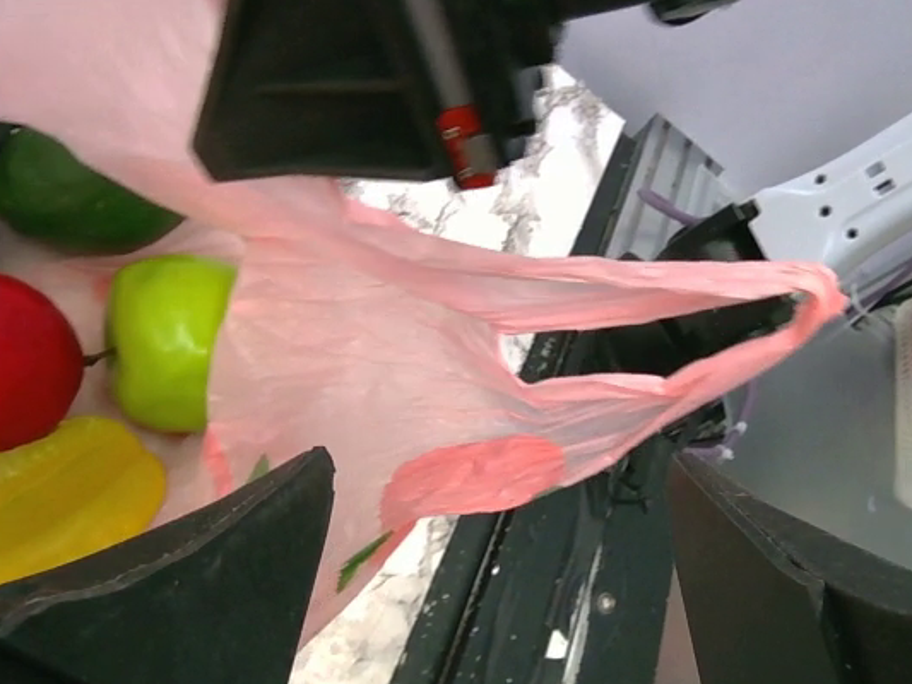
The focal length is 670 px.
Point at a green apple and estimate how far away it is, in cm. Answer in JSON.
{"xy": [170, 300], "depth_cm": 27.1}
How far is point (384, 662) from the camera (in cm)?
32.3
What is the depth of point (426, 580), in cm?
35.1
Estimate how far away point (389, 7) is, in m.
0.12
